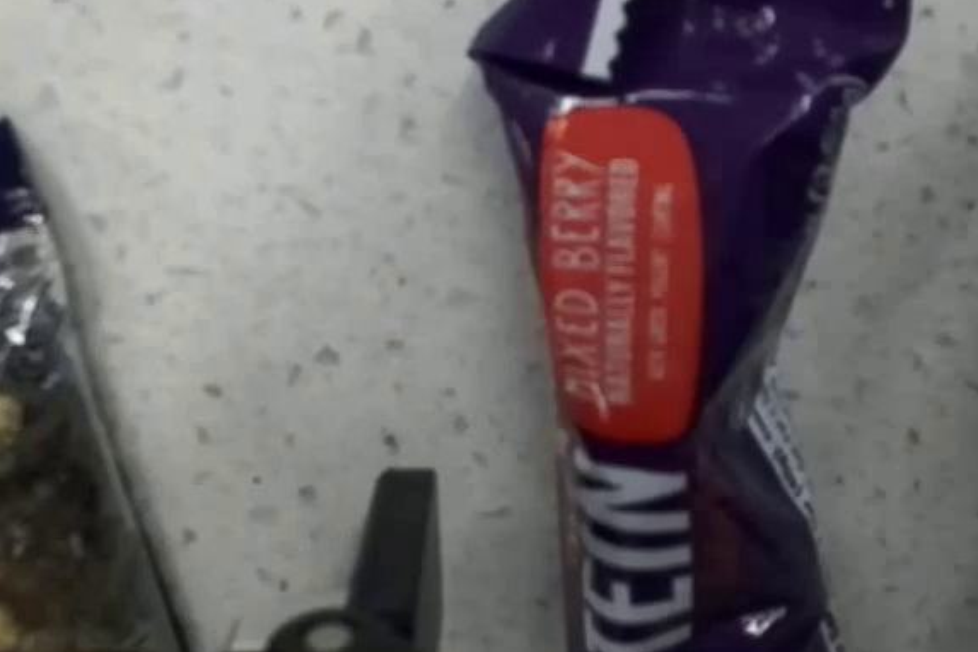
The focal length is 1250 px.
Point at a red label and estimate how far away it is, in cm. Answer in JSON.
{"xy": [656, 287], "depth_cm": 13.4}
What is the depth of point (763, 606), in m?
0.152
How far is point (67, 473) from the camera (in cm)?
15.4
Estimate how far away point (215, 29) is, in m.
0.150
